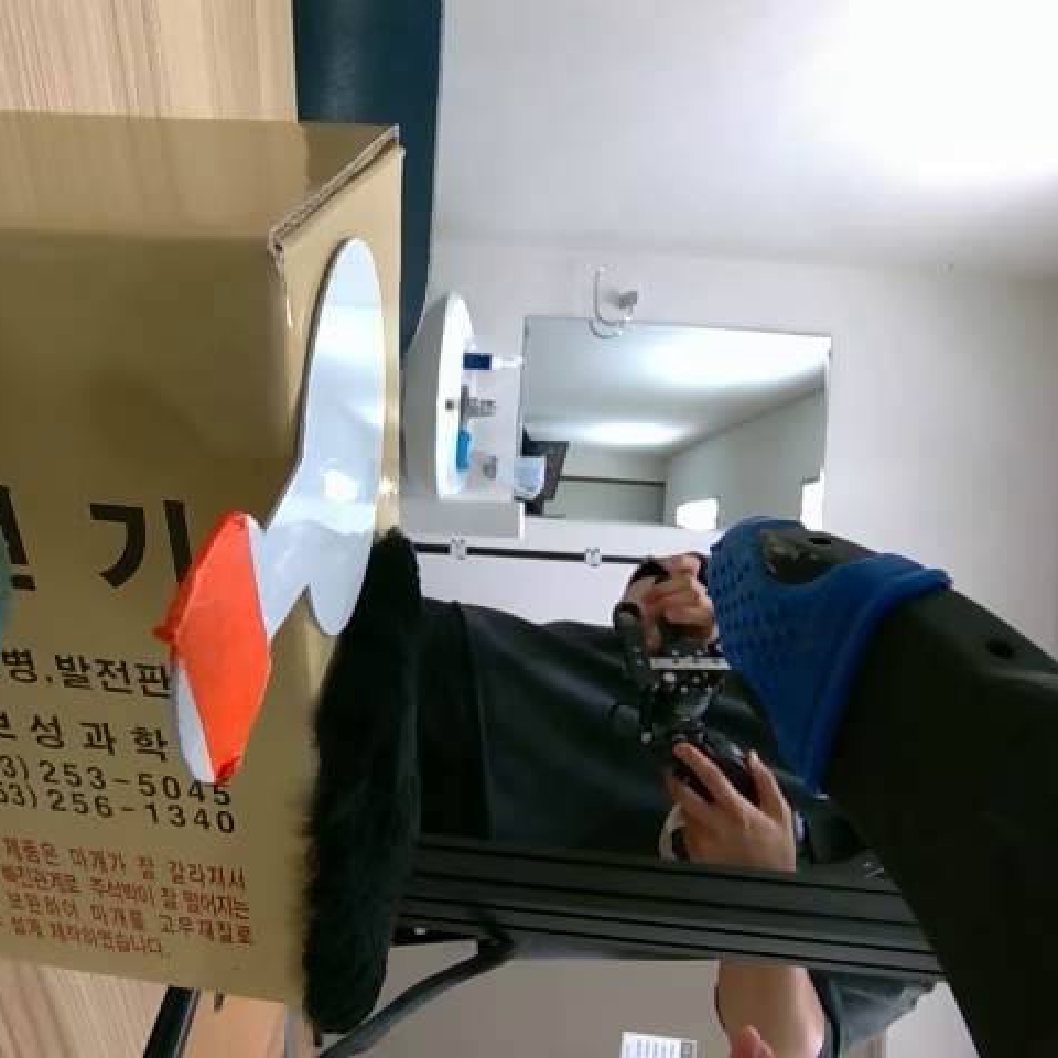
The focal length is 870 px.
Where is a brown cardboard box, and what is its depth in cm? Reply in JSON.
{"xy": [51, 309], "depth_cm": 11.7}
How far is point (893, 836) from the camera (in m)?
0.084
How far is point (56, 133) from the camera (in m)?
0.171
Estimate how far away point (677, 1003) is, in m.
2.299
